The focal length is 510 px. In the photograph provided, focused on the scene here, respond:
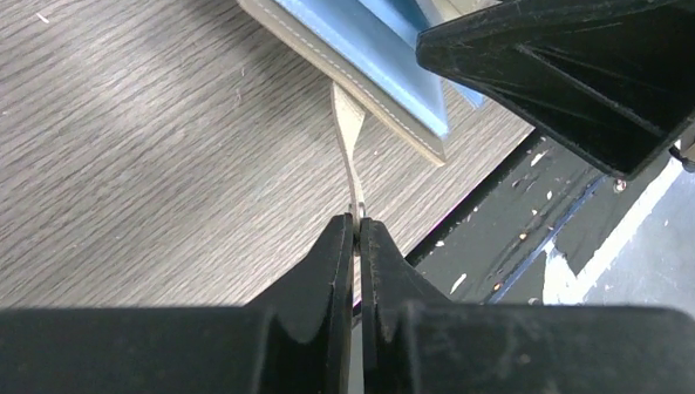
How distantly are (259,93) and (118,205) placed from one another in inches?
2.72

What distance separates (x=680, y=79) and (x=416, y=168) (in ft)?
0.461

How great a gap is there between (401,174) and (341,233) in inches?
5.19

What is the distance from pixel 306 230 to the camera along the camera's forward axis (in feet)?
0.762

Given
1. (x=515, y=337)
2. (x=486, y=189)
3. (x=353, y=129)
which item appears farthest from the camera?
(x=486, y=189)

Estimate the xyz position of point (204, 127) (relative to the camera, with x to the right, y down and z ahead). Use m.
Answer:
(-0.056, -0.027, 0.199)

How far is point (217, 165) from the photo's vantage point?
0.670 feet

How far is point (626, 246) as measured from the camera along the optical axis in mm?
382

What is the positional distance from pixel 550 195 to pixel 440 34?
201 mm

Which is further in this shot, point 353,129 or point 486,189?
point 486,189

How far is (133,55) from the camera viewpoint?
0.591ft

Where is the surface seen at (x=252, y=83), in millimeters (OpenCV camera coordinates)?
(-39, -46, 206)

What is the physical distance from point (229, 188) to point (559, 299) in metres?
0.248

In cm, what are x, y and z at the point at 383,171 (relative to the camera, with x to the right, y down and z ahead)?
(1.8, -1.3, 25.0)

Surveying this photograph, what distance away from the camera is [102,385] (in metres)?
0.032

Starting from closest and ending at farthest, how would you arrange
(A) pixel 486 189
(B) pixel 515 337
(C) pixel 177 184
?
(B) pixel 515 337
(C) pixel 177 184
(A) pixel 486 189

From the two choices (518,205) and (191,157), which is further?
(518,205)

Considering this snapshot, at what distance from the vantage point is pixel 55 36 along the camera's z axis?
0.547ft

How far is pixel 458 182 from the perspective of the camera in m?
0.279

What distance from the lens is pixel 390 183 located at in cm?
25.3

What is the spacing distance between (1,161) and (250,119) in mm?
86

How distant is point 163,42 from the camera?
0.185 metres

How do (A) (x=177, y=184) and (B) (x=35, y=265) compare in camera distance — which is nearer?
(B) (x=35, y=265)
